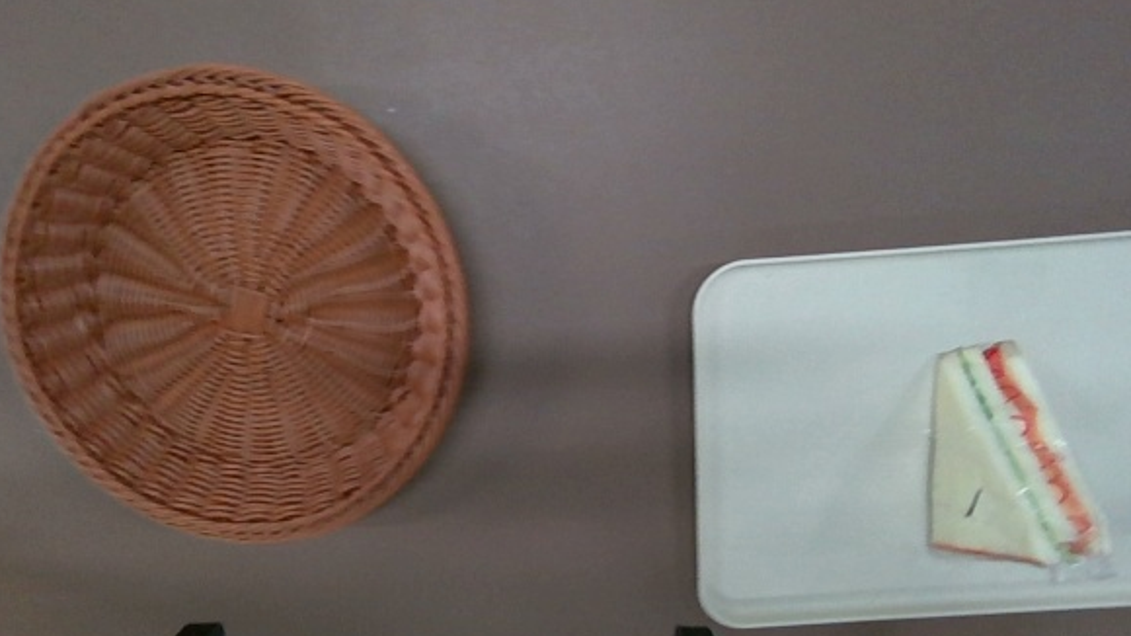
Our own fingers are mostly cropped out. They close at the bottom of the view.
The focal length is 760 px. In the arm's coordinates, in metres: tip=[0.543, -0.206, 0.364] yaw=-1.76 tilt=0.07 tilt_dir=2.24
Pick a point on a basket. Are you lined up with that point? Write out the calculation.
Basket: at (231, 301)
Spot straight below the gripper: (514, 355)
Gap right in the picture: about -0.187 m
Gap up in the picture: about 0.040 m
Picture right, in the arm's axes = (cos(yaw), sin(yaw)) = (cos(-1.76), sin(-1.76)) = (-0.188, -0.982)
Picture up, in the arm's axes = (-sin(yaw), cos(yaw)) = (0.982, -0.188)
Move = gap right * picture right + gap up * picture up = -0.187 * (-0.188, -0.982) + 0.040 * (0.982, -0.188) = (0.074, 0.176) m
Target = tip + move = (0.543, -0.206) + (0.074, 0.176) = (0.617, -0.030) m
Distance to move = sqrt(0.074^2 + 0.176^2) = 0.191 m
Lined up (within 0.02 m)? 0.191 >= 0.02, so no
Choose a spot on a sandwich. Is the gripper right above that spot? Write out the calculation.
Sandwich: at (1011, 453)
Spot straight below the gripper: (514, 355)
Gap right in the picture: about 0.309 m
Gap up in the picture: about -0.053 m
Picture right, in the arm's axes = (cos(yaw), sin(yaw)) = (cos(-1.76), sin(-1.76)) = (-0.188, -0.982)
Picture up, in the arm's axes = (-sin(yaw), cos(yaw)) = (0.982, -0.188)
Move = gap right * picture right + gap up * picture up = 0.309 * (-0.188, -0.982) + (-0.053) * (0.982, -0.188) = (-0.110, -0.293) m
Target = tip + move = (0.543, -0.206) + (-0.110, -0.293) = (0.433, -0.499) m
Distance to move = sqrt((-0.110)^2 + (-0.293)^2) = 0.313 m
Lined up (within 0.02 m)? 0.313 >= 0.02, so no
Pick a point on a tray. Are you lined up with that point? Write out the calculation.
Tray: at (819, 461)
Spot straight below the gripper: (514, 355)
Gap right in the picture: about 0.214 m
Gap up in the picture: about -0.075 m
Picture right, in the arm's axes = (cos(yaw), sin(yaw)) = (cos(-1.76), sin(-1.76)) = (-0.188, -0.982)
Picture up, in the arm's axes = (-sin(yaw), cos(yaw)) = (0.982, -0.188)
Move = gap right * picture right + gap up * picture up = 0.214 * (-0.188, -0.982) + (-0.075) * (0.982, -0.188) = (-0.114, -0.196) m
Target = tip + move = (0.543, -0.206) + (-0.114, -0.196) = (0.429, -0.402) m
Distance to move = sqrt((-0.114)^2 + (-0.196)^2) = 0.227 m
Lined up (within 0.02 m)? 0.227 >= 0.02, so no
